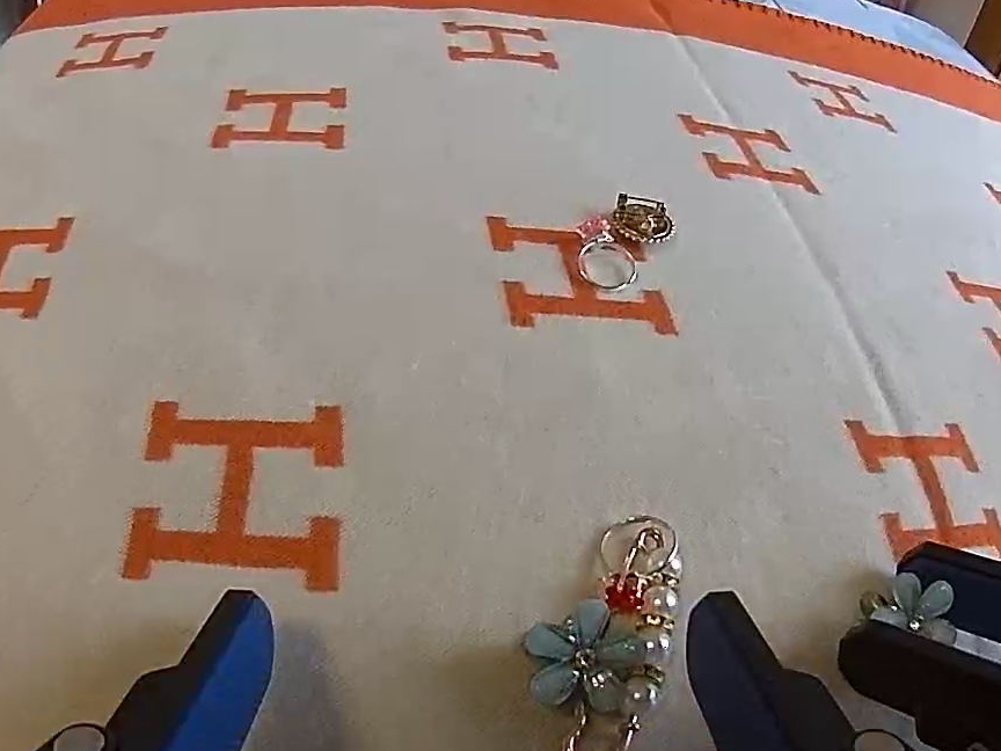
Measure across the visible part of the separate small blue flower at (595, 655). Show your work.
Physical size ~ 1.9 cm
Opposite edges: (532, 655), (640, 655)
Apparent size = 640 - 532 = 108 px
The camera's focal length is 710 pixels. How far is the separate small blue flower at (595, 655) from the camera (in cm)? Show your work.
Depth = focal length * physical size / apparent size = 710 * 1.9 / 108 = 12.5 cm
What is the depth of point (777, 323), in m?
0.19
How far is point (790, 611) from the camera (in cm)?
13.9
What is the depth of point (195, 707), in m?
0.08
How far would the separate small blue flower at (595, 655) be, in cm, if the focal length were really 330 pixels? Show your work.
Depth = focal length * physical size / apparent size = 330 * 1.9 / 108 = 5.8 cm
